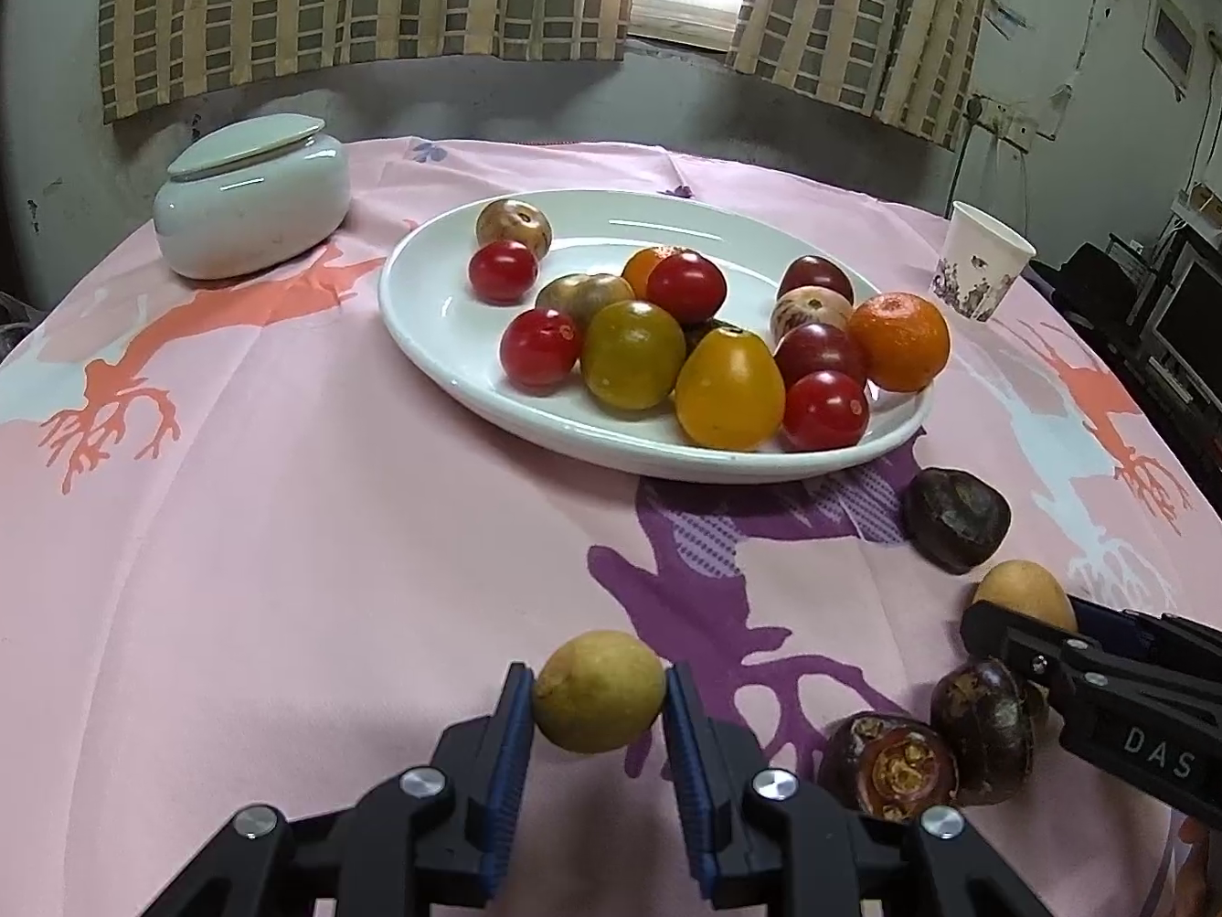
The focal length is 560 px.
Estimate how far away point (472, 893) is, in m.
0.07
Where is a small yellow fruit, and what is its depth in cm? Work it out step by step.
Pixel: (603, 687)
Edges: (534, 692), (664, 692)
Span in the image = 664 − 534 = 130 px
Actual span ≈ 2.7 cm
Distance from the camera = focal length × actual span ÷ span in the image = 560 × 2.7 ÷ 130 = 11.6 cm
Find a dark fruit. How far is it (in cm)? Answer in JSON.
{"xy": [959, 521], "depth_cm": 17.6}
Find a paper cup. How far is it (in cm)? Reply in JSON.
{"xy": [984, 253], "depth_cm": 28.6}
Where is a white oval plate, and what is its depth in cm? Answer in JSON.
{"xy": [436, 319], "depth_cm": 22.7}
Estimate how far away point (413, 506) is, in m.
0.17
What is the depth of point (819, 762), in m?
0.14
